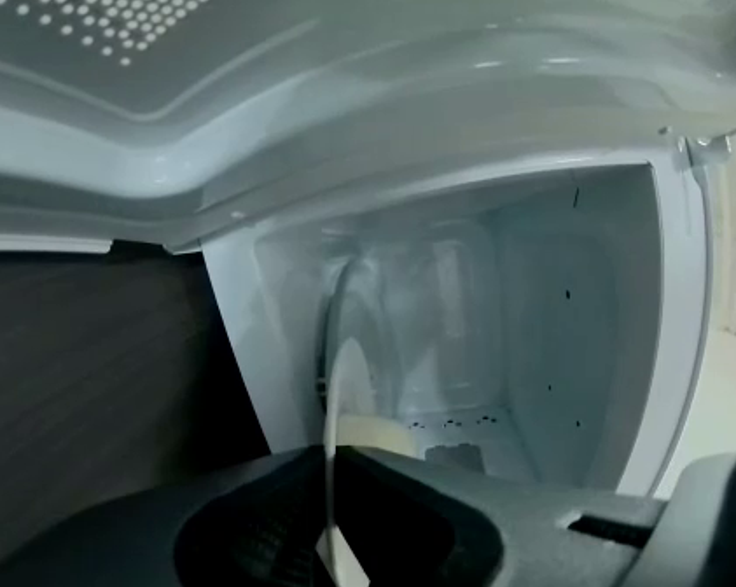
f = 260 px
Q1. Which is nearer to us in this shot, point x=252, y=378 or point x=154, y=413?
A1. Point x=154, y=413.

Q2. What's the distance to point x=271, y=154 from the camera position?
A2. Approximately 2.4 inches.

Q3. Report the depth value at point x=373, y=154.
A3. Approximately 2.9 inches.

Q4. Would you say point x=436, y=308 or point x=291, y=442 is farther from the camera?
A4. Point x=436, y=308.

